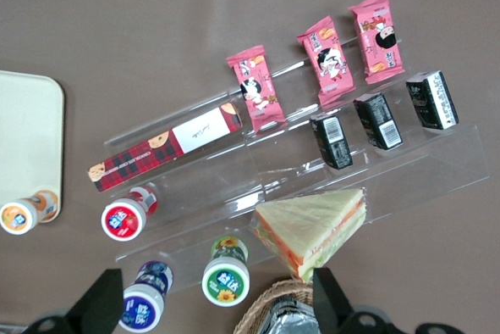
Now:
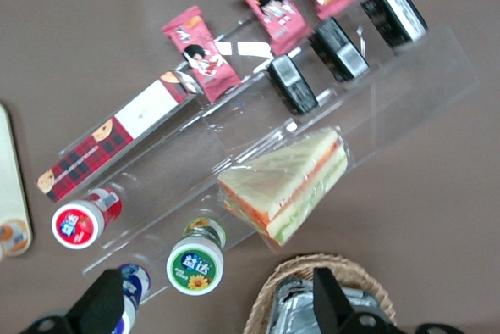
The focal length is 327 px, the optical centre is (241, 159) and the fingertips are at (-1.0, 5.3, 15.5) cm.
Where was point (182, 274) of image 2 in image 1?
[214, 287]
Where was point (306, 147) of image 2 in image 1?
[337, 201]
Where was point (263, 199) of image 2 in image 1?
[300, 244]
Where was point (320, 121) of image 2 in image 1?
[350, 178]
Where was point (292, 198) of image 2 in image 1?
[321, 247]
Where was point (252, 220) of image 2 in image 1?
[282, 255]
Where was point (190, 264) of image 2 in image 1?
[223, 281]
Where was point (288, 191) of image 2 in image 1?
[320, 241]
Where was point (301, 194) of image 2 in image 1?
[328, 243]
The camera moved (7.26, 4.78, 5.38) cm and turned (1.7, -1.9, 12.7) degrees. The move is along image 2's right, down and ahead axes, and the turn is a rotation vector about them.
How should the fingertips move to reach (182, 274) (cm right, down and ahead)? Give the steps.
In image 1: (214, 287)
Lens distortion: small
With the camera's turn undone = (214, 287) rotated by (-1.7, 1.9, -12.7) degrees = (255, 300)
Parallax in x = 255 − 182 = 73 px
Pixels from centre = 255 − 241 = 14 px
Depth = (focal length × move right − pixels from centre × move ahead) / parallax = (327 × 7.26 − 14 × 5.38) / 73 = (2374.02 − 75.32) / 73 = 2298.7 / 73 = 31.5 cm
Right of the camera = (x − centre x) × depth / focal length = (182 − 241) × 31.5 / 327 = -5.7 cm
Down from the camera = (y − centre y) × depth / focal length = (274 − 159) × 31.5 / 327 = 11.1 cm
Offset = (right, down, depth) − fingertips = (-5.7, 11.1, 31.5) − (-1.0, 5.3, 15.5) = (-4.7, 5.8, 16.0) cm
Is that point where the fingertips would close? no
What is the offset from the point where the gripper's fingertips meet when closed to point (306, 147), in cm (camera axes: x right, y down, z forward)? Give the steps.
In image 1: (337, 201)
Lens distortion: small
With the camera's turn undone = (337, 201) rotated by (-1.7, 1.9, -12.7) degrees = (357, 188)
Parallax in x = 357 − 306 = 51 px
Pixels from centre = 357 − 241 = 116 px
Depth = (focal length × move right − pixels from centre × move ahead) / parallax = (327 × 7.26 − 116 × 5.38) / 51 = (2374.02 − 624.08) / 51 = 1749.94 / 51 = 34.3 cm
Right of the camera = (x − centre x) × depth / focal length = (306 − 241) × 34.3 / 327 = 6.8 cm
Down from the camera = (y − centre y) × depth / focal length = (147 − 159) × 34.3 / 327 = -1.3 cm
Offset = (right, down, depth) − fingertips = (6.8, -1.3, 34.3) − (-1.0, 5.3, 15.5) = (7.8, -6.6, 18.8) cm
Is that point where the fingertips would close? no
